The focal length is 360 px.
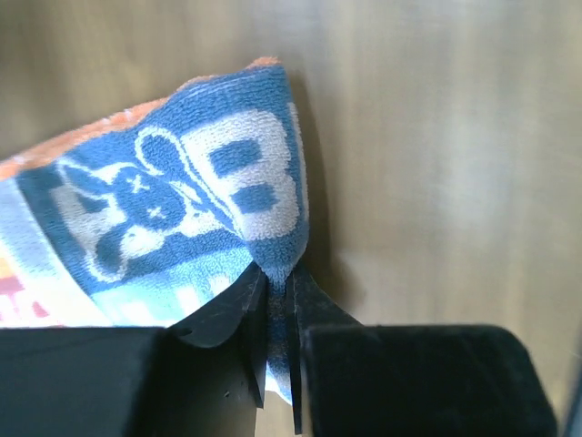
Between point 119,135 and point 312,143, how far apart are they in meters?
0.076

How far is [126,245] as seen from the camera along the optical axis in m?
0.162

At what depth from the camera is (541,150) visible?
12.9cm

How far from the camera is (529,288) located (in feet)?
0.490

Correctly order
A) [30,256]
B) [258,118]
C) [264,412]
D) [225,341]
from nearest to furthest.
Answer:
[225,341] < [258,118] < [30,256] < [264,412]

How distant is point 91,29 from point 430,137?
142 mm

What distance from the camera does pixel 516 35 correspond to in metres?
0.118

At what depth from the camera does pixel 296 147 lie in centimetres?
12.4

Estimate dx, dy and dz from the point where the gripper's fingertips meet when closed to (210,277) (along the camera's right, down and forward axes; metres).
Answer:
(-0.030, 0.007, 0.004)

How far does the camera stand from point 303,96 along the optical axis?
0.138 meters

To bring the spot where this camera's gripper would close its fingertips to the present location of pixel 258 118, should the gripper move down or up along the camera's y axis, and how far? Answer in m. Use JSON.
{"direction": "up", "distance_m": 0.051}

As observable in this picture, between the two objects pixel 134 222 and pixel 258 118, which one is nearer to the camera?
pixel 258 118

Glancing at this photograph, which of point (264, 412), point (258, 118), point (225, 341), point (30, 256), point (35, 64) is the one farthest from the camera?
point (264, 412)

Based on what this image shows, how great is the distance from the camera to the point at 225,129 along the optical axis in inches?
4.66

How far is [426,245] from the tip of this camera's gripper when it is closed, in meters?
0.063

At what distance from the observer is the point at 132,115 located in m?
0.142

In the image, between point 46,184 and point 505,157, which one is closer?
point 505,157

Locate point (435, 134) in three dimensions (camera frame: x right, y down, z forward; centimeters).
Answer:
(5.4, -3.4, 13.4)

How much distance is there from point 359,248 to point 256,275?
5.6 cm

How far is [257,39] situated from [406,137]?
6.8cm

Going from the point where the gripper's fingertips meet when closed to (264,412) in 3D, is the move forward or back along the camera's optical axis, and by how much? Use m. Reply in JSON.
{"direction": "forward", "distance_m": 0.056}

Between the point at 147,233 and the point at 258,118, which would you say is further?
the point at 147,233

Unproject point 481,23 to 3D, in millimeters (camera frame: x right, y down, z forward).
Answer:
(63, -67, 118)

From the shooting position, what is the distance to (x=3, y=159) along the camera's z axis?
172 mm

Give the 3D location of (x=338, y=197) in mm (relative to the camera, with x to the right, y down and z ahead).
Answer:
(19, -11, 150)

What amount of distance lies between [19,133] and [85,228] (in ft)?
0.179

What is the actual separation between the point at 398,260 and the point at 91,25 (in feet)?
0.526
